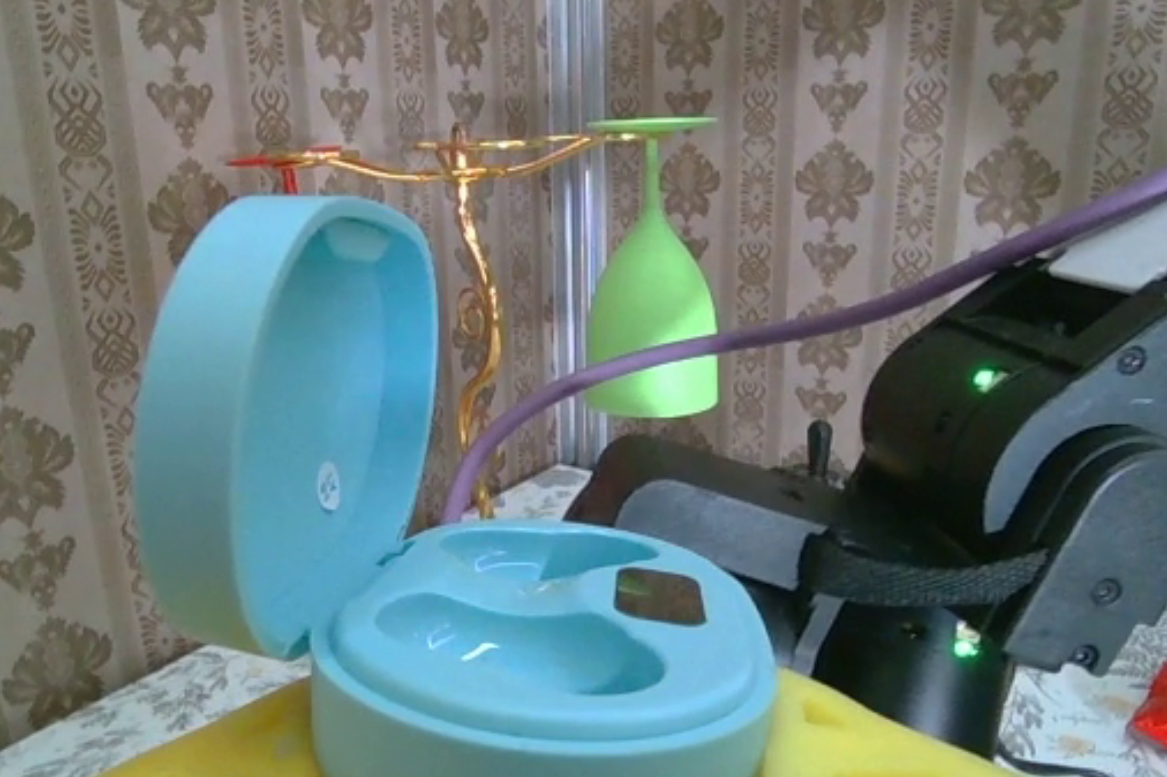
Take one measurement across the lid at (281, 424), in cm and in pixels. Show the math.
True size ≈ 3.7 cm
Edges: (241, 646), (323, 197)
Size in the image = √((323 − 241)² + (646 − 197)²) = 456 px
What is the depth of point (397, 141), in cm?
73.8
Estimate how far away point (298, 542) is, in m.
0.083
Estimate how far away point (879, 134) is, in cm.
74.8
